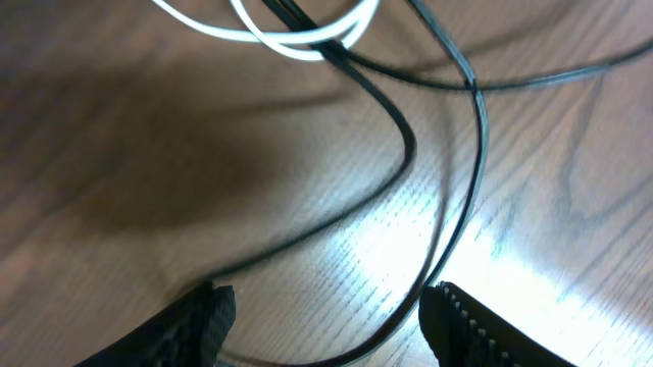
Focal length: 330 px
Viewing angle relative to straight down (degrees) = 11
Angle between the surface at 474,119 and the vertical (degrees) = 90
